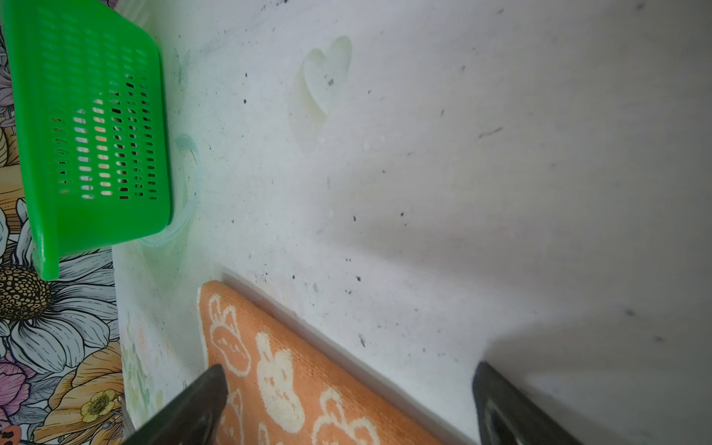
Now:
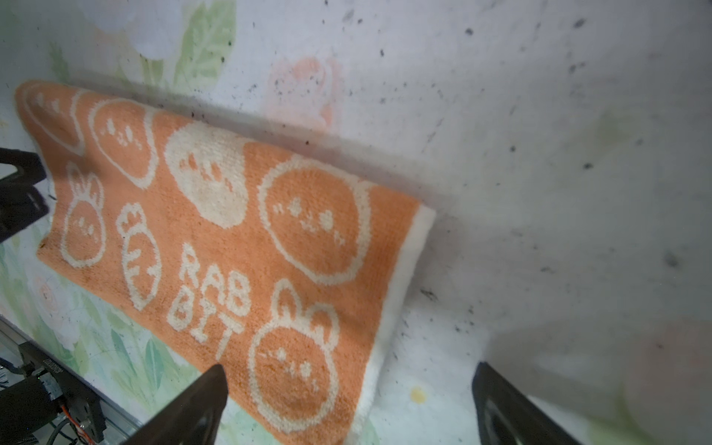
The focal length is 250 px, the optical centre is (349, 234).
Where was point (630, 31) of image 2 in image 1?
out of view
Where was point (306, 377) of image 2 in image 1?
out of view
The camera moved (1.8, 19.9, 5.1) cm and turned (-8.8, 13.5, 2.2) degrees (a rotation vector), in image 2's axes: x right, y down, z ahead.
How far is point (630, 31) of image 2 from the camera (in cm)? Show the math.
Same point in image 1: out of view, so can't triangulate
Depth ≈ 6.5 cm
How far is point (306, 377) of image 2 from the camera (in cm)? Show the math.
Same point in image 1: out of view, so can't triangulate
Depth ≈ 12.0 cm
